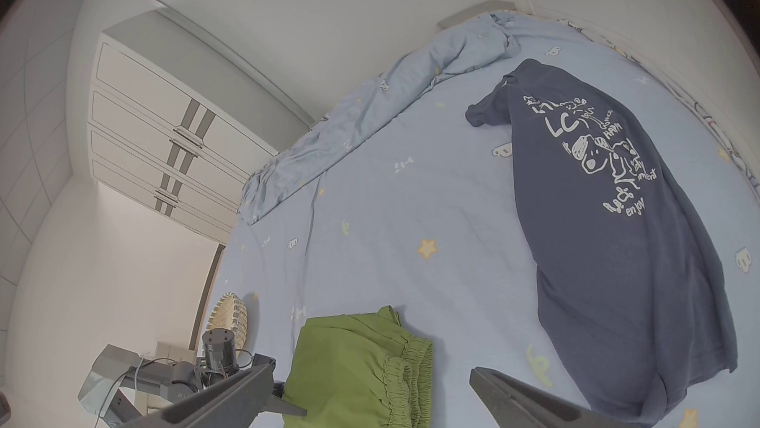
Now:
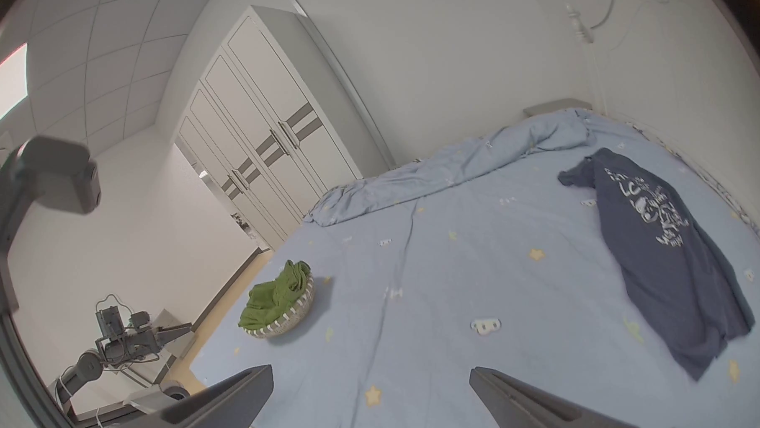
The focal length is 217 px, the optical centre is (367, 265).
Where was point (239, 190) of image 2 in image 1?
[171, 206]
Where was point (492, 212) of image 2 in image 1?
[386, 186]
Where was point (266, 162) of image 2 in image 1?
[182, 171]
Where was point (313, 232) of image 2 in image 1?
[244, 233]
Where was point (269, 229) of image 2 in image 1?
[217, 230]
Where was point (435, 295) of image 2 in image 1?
[328, 314]
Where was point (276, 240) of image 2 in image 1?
[228, 237]
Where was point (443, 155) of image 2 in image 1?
[341, 110]
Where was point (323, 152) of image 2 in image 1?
[230, 141]
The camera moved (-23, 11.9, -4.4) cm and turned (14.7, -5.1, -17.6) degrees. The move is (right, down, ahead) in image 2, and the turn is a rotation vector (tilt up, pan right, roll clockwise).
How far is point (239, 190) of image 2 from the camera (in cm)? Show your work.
Match in image 1: (171, 206)
Lens distortion: too large to triangulate
Depth ≈ 197.8 cm
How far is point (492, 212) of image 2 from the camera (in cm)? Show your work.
Match in image 1: (386, 186)
Lens distortion: too large to triangulate
Depth ≈ 54.7 cm
